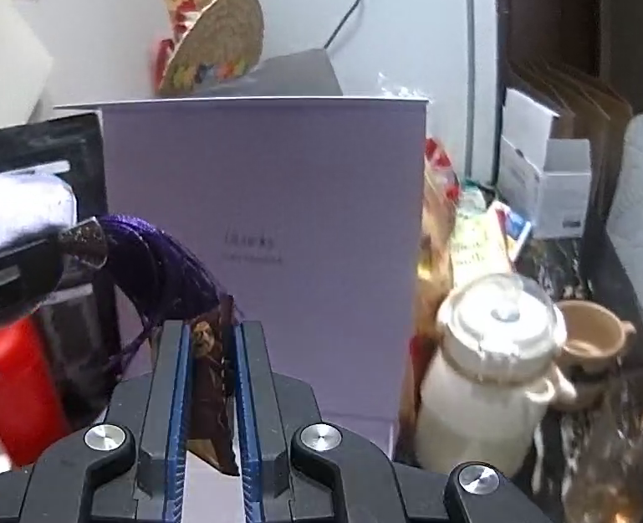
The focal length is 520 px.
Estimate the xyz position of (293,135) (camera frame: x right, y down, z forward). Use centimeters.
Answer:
(-1.6, -7.7, 30.7)

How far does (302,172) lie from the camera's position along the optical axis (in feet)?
1.036

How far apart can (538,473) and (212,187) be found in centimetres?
35.1

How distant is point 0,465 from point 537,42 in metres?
3.862

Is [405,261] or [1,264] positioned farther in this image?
[405,261]

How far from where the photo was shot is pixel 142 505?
0.221ft

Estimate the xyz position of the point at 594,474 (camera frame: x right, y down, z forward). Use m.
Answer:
(0.203, 0.155, 0.313)

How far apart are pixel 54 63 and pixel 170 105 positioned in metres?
0.401

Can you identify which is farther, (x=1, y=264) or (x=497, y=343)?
(x=497, y=343)

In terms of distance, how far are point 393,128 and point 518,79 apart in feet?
3.549

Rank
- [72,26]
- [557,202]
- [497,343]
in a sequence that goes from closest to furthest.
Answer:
[497,343]
[72,26]
[557,202]

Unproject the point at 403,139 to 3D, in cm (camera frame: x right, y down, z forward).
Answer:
(5.0, -7.1, 29.8)

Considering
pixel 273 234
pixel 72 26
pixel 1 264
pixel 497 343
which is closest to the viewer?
pixel 1 264

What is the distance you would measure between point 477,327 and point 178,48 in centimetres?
41.5

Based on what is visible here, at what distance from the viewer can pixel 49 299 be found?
369 millimetres

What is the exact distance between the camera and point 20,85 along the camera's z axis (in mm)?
483

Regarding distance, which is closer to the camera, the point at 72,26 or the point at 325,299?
the point at 325,299

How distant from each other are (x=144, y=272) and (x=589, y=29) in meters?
3.904

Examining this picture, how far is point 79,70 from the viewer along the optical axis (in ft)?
2.057

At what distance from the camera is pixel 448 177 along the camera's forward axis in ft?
2.448

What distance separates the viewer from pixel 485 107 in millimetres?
919

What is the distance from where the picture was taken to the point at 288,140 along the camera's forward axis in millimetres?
309

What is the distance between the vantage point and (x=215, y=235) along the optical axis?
1.123 ft
